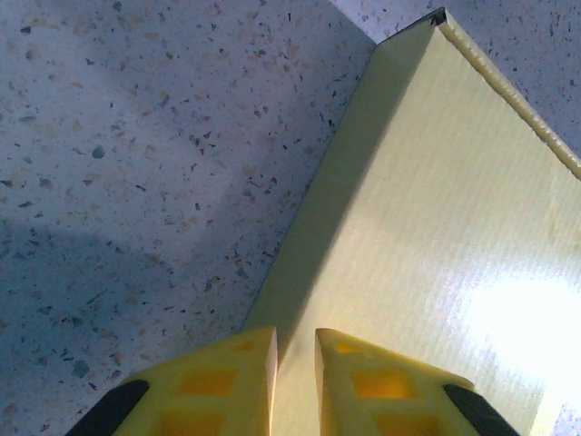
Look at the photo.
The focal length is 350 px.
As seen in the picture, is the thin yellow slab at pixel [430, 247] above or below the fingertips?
Above

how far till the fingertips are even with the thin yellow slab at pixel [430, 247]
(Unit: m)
0.033 meters

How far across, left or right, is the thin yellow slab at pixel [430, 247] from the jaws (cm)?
Right by 4.5 centimeters

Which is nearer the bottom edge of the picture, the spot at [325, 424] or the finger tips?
The spot at [325, 424]

